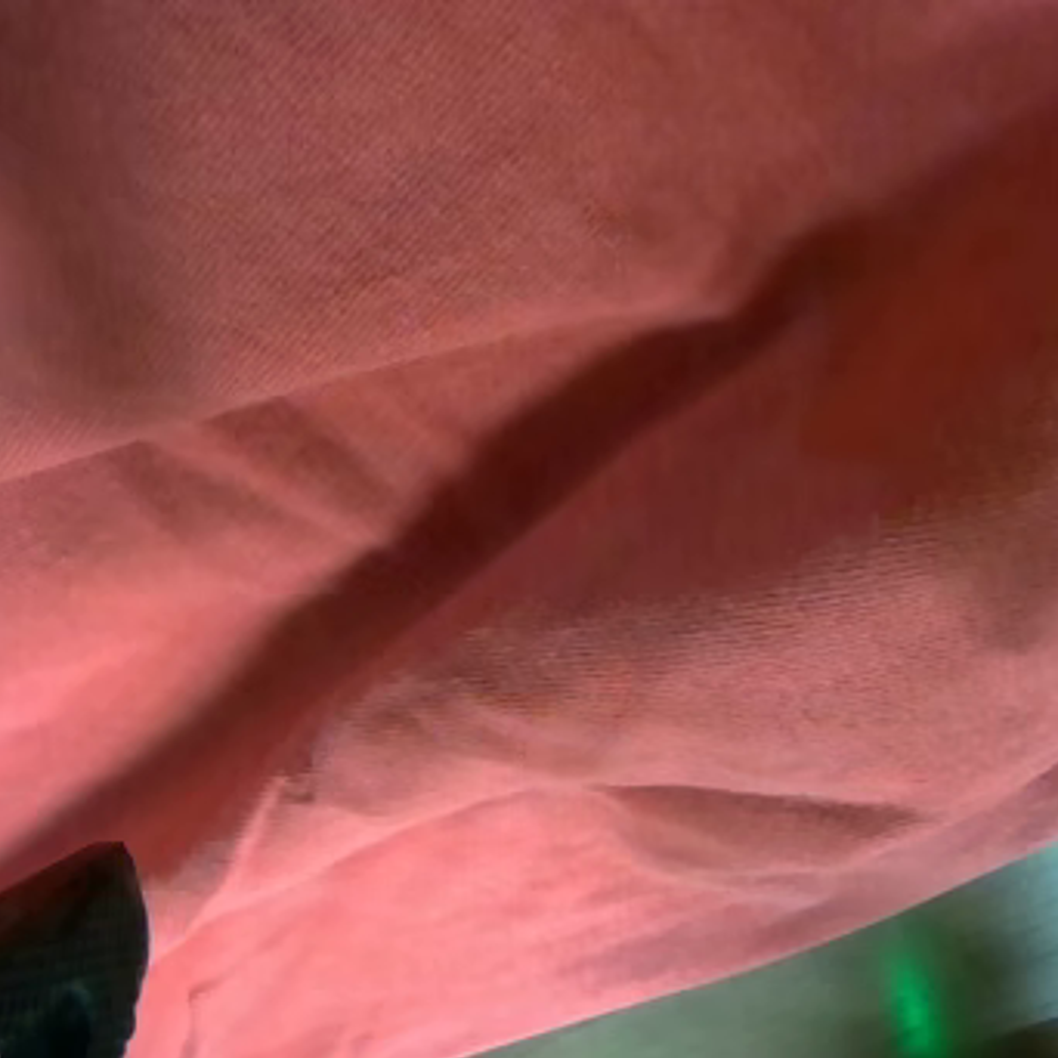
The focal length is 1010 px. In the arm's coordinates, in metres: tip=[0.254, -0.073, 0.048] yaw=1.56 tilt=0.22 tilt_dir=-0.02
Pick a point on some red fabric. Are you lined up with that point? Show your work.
Red fabric: pixel (524, 468)
Spot straight below the gripper: (622, 685)
Gap right in the image ≈ -0.014 m
Gap up in the image ≈ 0.012 m
Image right, in the arm's axes = (cos(yaw), sin(yaw)) = (cos(1.56), sin(1.56)) = (0.011, 1.000)
Image up, in the arm's axes = (-sin(yaw), cos(yaw)) = (-1.000, 0.011)
Move = gap right · image right + gap up · image up = -0.014 · (0.011, 1.000) + 0.012 · (-1.000, 0.011) = (-0.012, -0.014) m
Target = tip + move = (0.254, -0.073) + (-0.012, -0.014) = (0.242, -0.087) m
Distance to move = √((-0.012)² + (-0.014)²) = 0.018 m
Lined up (within 0.02 m)? 0.018 < 0.02, so yes
